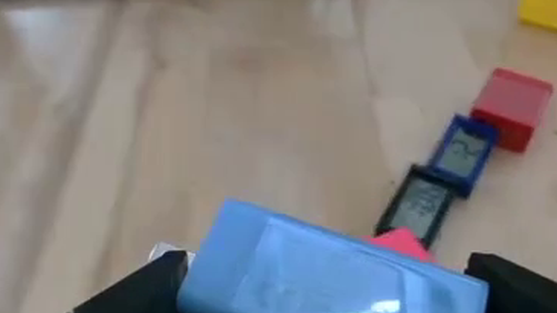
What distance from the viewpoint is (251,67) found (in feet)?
1.457

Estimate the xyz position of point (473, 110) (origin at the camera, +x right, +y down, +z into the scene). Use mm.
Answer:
(139, -32, 356)

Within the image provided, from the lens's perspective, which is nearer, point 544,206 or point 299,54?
point 544,206

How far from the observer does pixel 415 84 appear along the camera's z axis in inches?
16.46

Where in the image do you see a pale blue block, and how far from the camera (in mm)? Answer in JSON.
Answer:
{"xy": [327, 307], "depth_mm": 87}

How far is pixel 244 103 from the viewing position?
41.1 centimetres

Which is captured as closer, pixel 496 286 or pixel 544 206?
pixel 496 286

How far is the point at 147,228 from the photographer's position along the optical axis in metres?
0.326

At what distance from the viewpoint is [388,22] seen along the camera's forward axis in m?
0.486

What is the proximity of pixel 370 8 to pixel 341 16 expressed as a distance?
0.032 metres

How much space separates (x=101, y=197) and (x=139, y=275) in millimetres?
275

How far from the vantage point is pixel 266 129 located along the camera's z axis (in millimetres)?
388

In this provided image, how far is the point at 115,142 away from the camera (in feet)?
1.259

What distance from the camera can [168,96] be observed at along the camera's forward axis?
42.0 centimetres

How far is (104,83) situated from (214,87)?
9.9 centimetres

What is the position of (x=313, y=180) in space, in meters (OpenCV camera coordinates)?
(0.025, 0.018, 0.349)

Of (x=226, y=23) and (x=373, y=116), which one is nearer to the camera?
(x=373, y=116)

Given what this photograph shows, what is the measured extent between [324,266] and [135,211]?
26.7 cm
